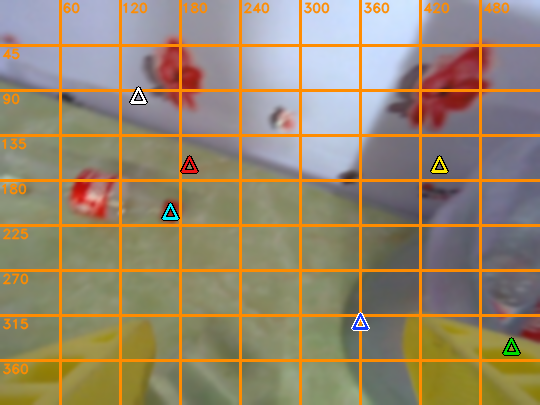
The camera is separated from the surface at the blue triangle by 15.8 inches.
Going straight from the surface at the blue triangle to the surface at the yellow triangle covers 9.4 inches.
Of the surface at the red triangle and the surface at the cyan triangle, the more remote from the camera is the surface at the red triangle.
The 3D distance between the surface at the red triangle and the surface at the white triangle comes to 5.0 inches.
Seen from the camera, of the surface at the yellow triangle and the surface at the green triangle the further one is the surface at the yellow triangle.
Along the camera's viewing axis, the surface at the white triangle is 19.5 inches out.
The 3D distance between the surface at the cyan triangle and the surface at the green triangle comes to 15.9 inches.
